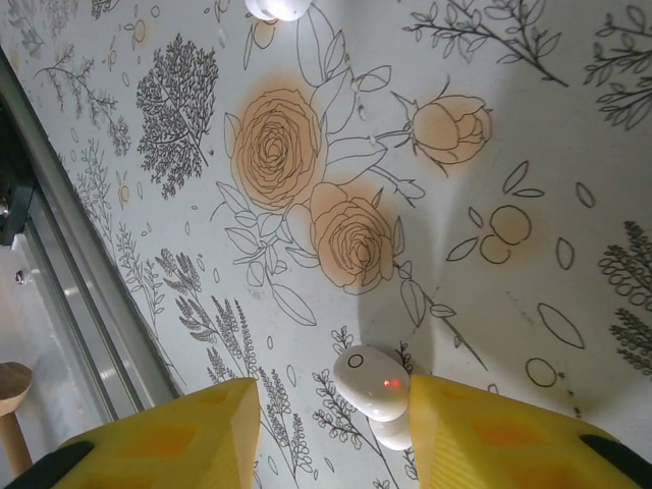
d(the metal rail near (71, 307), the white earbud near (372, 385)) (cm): 22
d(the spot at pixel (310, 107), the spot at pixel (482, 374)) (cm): 9
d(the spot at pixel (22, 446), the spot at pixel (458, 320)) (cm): 33
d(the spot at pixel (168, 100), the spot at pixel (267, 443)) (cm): 14
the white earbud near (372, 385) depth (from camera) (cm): 10
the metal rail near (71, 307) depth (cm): 24
